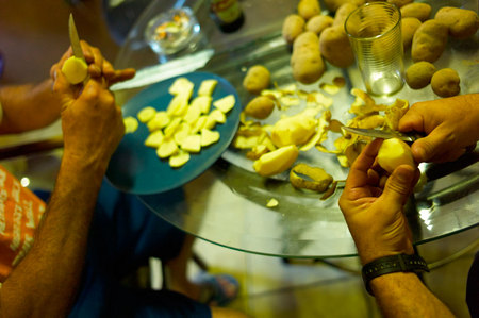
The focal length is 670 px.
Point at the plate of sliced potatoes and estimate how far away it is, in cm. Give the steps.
Pixel: (174, 132)
Opposite edges: (114, 185), (229, 83)
Size in pixels = √((229 − 114)² + (185 − 83)²) = 154 px
Real size ≈ 24.8 cm
Distance from the camera = focal length × real size / size in pixels = 670 × 24.8 / 154 = 107.9 cm
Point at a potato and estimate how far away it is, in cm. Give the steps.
Pixel: (307, 59)
Opposite edges: (306, 32), (308, 83)
Size in pixels = √((308 − 306)² + (83 − 32)²) = 51 px
Real size ≈ 8.2 cm
Distance from the camera = focal length × real size / size in pixels = 670 × 8.2 / 51 = 107.7 cm
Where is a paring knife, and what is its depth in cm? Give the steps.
Pixel: (384, 134)
Opposite edges: (342, 128), (424, 136)
Size in pixels = √((424 − 342)² + (136 − 128)²) = 82 px
Real size ≈ 10.7 cm
Distance from the camera = focal length × real size / size in pixels = 670 × 10.7 / 82 = 87.4 cm
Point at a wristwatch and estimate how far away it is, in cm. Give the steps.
Pixel: (393, 267)
Opposite edges: (363, 273), (425, 261)
Size in pixels = √((425 − 363)² + (273 − 261)²) = 63 px
Real size ≈ 7.7 cm
Distance from the camera = focal length × real size / size in pixels = 670 × 7.7 / 63 = 81.9 cm
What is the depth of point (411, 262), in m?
0.818
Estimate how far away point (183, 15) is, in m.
1.288
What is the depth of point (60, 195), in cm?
101.0
